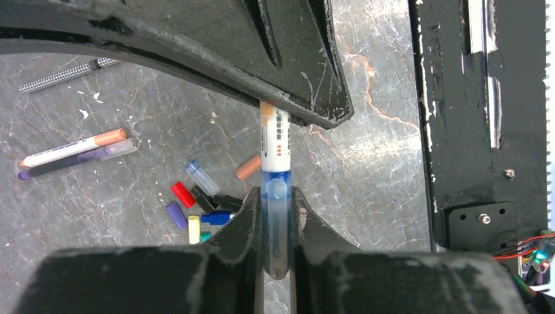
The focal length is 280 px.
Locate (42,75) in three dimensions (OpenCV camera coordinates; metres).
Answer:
(-0.255, -0.088, 0.298)

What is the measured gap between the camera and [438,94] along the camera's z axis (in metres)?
0.283

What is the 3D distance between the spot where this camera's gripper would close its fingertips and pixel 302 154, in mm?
156

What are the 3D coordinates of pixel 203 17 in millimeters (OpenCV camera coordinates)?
(-21, -37, 75)

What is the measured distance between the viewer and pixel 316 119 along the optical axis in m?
0.102

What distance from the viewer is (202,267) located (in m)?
0.039

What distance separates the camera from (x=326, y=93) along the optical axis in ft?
0.330

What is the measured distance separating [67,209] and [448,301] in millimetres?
403

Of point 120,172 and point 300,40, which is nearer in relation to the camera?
point 300,40

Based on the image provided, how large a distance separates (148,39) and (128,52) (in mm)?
23

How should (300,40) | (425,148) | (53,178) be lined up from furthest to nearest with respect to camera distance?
(53,178), (425,148), (300,40)

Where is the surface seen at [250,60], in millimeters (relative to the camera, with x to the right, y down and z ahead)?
(-9, -29, 84)

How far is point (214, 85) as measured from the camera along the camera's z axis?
0.100 metres

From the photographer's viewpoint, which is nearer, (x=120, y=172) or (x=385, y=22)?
(x=385, y=22)

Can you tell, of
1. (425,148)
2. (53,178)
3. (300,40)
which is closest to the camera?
(300,40)

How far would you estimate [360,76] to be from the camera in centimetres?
28.3

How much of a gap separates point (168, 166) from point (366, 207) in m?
0.223

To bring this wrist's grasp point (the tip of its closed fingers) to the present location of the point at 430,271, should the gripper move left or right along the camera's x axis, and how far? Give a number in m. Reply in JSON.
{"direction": "right", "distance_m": 0.020}

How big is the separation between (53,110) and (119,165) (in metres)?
0.090

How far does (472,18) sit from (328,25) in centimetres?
25.5

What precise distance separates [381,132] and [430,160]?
6.1 centimetres

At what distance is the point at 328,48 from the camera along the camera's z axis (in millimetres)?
98

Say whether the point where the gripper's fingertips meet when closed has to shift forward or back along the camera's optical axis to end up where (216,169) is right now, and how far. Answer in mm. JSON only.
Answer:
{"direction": "forward", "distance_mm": 161}

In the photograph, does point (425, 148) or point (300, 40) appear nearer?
point (300, 40)

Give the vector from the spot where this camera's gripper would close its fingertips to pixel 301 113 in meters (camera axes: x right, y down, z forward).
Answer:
(0.009, -0.034, -0.051)

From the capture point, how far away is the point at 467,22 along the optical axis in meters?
0.269

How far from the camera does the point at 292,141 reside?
0.300 meters
